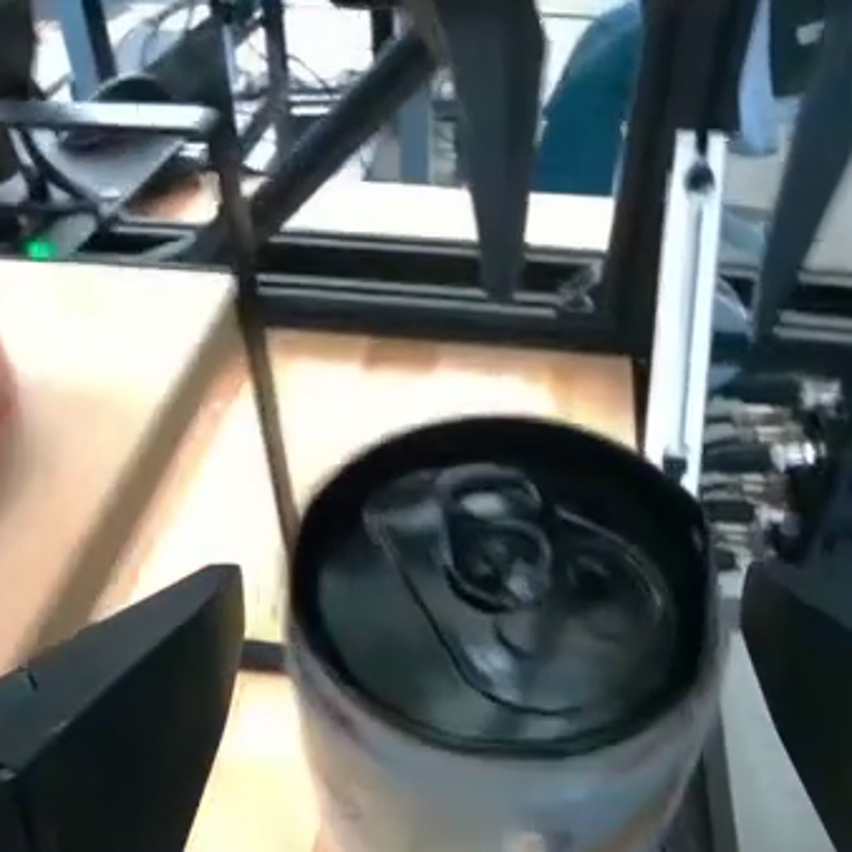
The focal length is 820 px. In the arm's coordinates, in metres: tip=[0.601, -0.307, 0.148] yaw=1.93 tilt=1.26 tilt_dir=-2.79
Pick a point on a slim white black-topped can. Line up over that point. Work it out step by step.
Slim white black-topped can: at (497, 631)
Spot straight below the gripper: (502, 602)
Error right in the image ≈ -0.002 m
Error up in the image ≈ -0.012 m
Image right, in the arm's axes = (cos(yaw), sin(yaw)) = (cos(1.93), sin(1.93)) = (-0.352, 0.936)
Image up, in the arm's axes = (-sin(yaw), cos(yaw)) = (-0.936, -0.352)
Move = error right * image right + error up * image up = -0.002 * (-0.352, 0.936) + (-0.012) * (-0.936, -0.352) = (0.012, 0.002) m
Target = tip + move = (0.601, -0.307) + (0.012, 0.002) = (0.613, -0.305) m
Distance to move = sqrt(0.012^2 + 0.002^2) = 0.012 m
Lined up already (within 0.02 m)? 0.012 < 0.02, so yes
